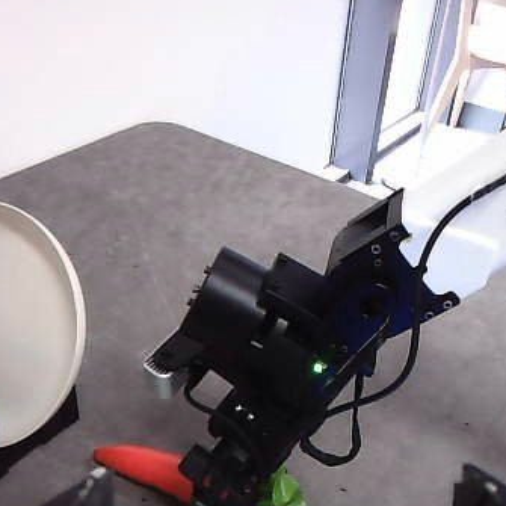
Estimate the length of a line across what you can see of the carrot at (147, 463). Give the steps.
Actual size ≈ 2.9 cm
Edge pixels: (139, 483), (153, 449)
Size in pixels = sqrt((153 - 139)^2 + (483 - 449)^2) = 37 px
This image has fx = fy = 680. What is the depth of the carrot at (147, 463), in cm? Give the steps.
Distance from the camera = focal length * actual size / size in pixels = 680 * 2.9 / 37 = 53.3 cm
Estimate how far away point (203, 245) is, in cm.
88.4
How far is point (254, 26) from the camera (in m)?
1.393
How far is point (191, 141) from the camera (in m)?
1.149
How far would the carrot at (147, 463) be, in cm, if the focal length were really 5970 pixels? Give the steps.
Distance from the camera = focal length * actual size / size in pixels = 5970 * 2.9 / 37 = 467.9 cm
